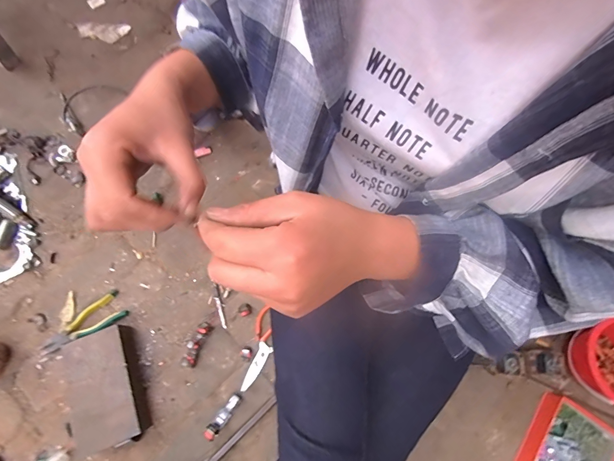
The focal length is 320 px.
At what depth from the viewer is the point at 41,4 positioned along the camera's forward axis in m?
0.990

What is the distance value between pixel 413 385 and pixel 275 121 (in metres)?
0.405

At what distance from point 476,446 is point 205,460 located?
56.6 cm

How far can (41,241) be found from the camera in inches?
30.52

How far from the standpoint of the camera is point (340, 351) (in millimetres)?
444

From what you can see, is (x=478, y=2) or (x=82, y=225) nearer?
(x=478, y=2)

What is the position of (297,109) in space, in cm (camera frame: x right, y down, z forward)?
(-0.7, -9.4, 25.2)

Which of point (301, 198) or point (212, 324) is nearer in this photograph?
point (301, 198)

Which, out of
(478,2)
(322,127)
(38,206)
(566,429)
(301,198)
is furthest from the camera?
(38,206)

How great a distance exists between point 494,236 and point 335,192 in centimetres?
17.3

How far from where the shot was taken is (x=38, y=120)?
84.5 cm

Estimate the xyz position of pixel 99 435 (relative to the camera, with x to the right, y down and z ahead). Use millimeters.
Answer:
(-388, 383, 608)

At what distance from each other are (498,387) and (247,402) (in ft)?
1.827

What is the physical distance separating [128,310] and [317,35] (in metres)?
0.750

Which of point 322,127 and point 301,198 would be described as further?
point 322,127

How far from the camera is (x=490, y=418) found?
2.336 feet

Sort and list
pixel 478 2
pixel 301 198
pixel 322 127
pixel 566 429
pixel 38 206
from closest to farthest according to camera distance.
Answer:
1. pixel 478 2
2. pixel 301 198
3. pixel 322 127
4. pixel 566 429
5. pixel 38 206

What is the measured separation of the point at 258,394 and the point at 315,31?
2.303 ft

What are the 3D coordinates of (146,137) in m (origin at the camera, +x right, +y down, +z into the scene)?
(-0.114, -0.067, 0.231)

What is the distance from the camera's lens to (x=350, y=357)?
44.9 centimetres

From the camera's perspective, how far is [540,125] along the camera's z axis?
175 millimetres

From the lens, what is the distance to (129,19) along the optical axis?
1036 mm

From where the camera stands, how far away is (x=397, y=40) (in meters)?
0.190
